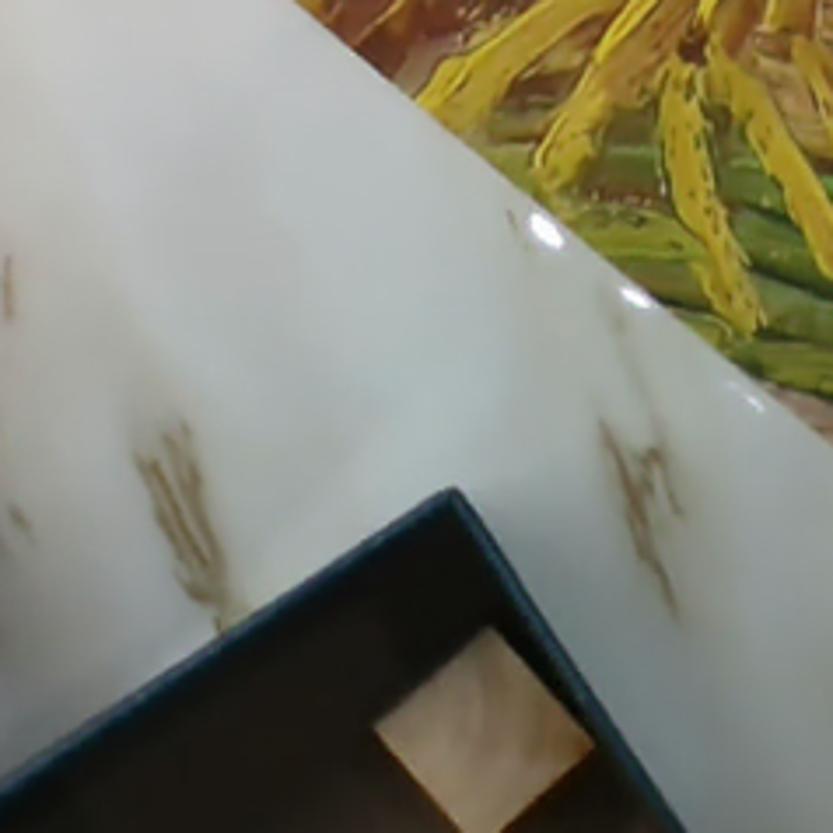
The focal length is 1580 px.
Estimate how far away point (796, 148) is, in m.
0.339
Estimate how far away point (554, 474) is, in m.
0.333
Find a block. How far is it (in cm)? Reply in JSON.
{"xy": [481, 736], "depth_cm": 29.8}
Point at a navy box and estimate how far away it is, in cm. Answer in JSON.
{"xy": [232, 782], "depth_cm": 32.6}
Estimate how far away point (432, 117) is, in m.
0.337
